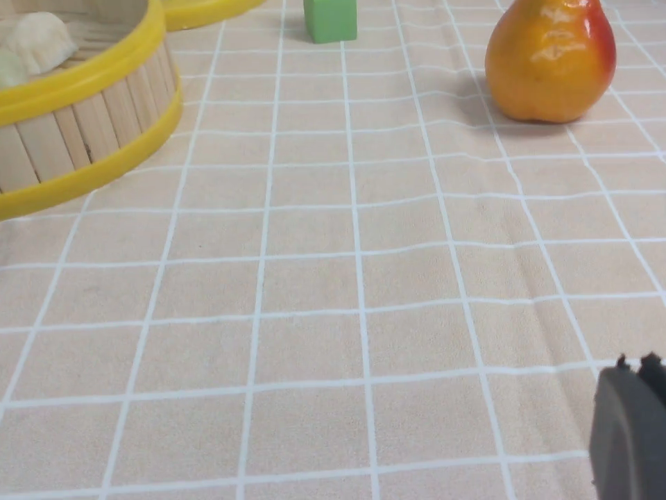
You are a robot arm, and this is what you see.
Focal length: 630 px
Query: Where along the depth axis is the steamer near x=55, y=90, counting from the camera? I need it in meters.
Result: 0.333 meters
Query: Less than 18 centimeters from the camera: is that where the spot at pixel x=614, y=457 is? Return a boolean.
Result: true
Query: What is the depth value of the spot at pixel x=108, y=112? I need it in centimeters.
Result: 36.0 centimeters
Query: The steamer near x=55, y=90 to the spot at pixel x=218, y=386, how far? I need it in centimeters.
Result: 17.8 centimeters
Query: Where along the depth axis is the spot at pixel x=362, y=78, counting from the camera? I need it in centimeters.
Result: 46.6 centimeters
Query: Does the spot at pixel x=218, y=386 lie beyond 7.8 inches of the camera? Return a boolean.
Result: true
